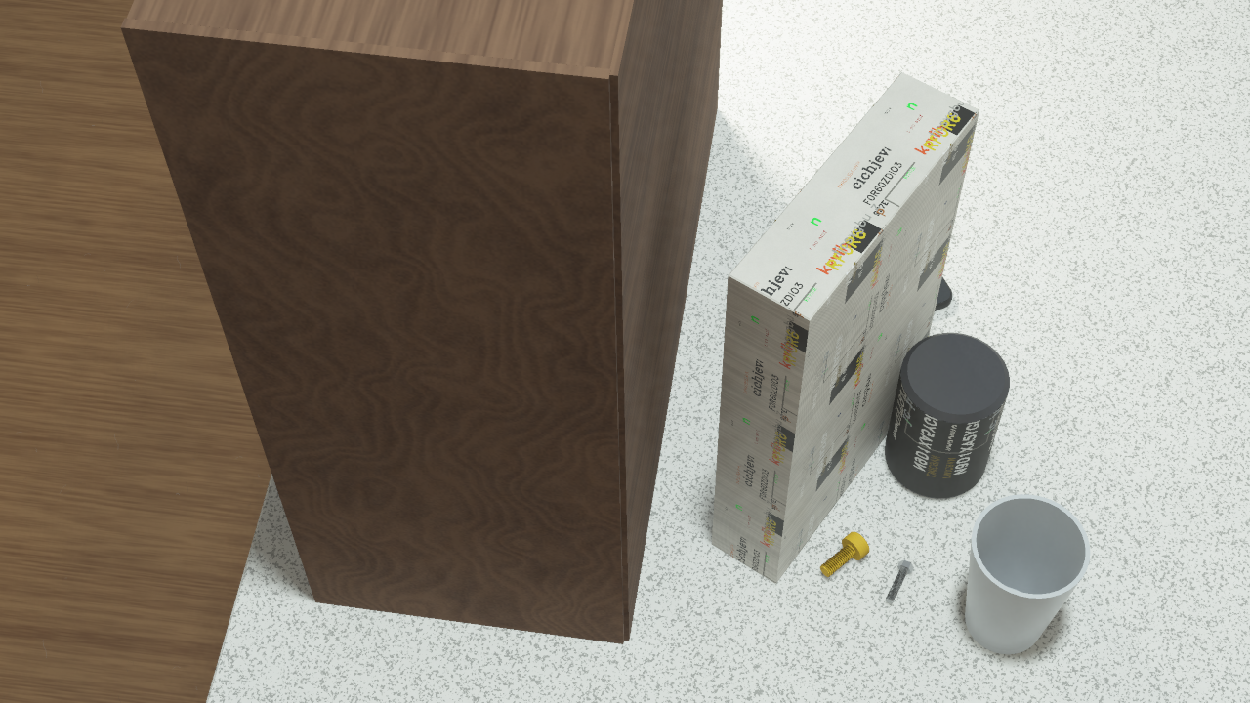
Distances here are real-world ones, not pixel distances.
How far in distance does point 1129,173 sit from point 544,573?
0.624 m

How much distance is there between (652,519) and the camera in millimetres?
1283

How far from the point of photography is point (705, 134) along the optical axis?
4.565 ft

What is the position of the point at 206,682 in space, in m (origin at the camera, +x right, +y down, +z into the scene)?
(-0.448, 0.354, 1.921)

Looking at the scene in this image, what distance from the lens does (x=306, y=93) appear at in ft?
2.641

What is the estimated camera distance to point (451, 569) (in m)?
1.175

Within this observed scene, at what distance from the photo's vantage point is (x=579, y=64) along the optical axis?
77.3 centimetres

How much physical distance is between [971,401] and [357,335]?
45.1 centimetres

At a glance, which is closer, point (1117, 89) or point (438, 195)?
point (438, 195)

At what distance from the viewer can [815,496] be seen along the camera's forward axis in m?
1.222

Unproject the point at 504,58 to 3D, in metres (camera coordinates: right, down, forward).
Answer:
(-0.052, -0.127, 0.775)

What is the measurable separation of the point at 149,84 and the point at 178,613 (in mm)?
1252

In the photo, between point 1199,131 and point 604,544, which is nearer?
point 604,544

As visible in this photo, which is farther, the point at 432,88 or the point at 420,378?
the point at 420,378

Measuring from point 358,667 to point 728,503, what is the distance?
275mm

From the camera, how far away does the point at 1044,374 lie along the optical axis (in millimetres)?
1351

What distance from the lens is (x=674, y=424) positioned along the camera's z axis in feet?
4.360
